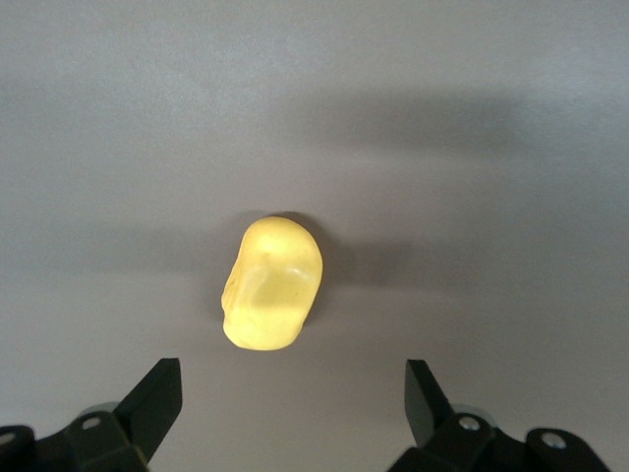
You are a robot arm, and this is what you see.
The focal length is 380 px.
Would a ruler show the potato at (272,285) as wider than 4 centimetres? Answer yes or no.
yes
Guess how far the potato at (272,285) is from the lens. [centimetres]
The potato at (272,285) has a depth from the camera of 21.8 centimetres.
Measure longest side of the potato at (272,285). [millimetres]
The overall length of the potato at (272,285) works out to 83 millimetres.
